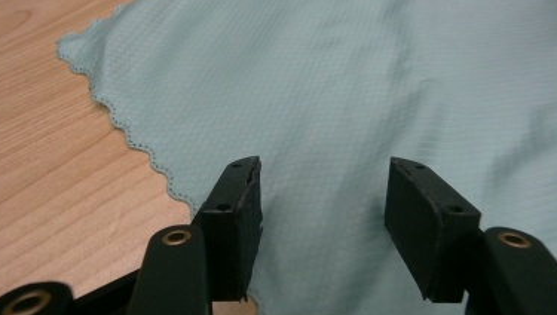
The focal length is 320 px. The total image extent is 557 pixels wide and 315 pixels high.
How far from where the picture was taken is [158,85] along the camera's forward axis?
5.69 inches

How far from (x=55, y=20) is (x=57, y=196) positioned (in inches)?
4.06

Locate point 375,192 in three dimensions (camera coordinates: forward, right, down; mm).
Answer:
(116, 35, 13)

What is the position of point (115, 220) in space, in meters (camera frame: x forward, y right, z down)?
(0.114, -0.057, 0.022)

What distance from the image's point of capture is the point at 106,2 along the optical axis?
0.576 ft

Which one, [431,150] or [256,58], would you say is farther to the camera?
[256,58]

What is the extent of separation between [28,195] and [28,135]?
0.091 feet

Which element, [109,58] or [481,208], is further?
[109,58]

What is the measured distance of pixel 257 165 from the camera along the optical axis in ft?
0.31

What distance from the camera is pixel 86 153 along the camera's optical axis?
0.13 meters

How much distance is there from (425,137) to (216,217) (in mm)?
94

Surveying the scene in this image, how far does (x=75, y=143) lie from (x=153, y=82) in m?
0.04

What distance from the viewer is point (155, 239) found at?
0.220 feet

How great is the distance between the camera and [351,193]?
115mm

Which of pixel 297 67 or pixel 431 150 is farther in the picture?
pixel 297 67

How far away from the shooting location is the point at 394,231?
0.09m

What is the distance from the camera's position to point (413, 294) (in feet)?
0.32
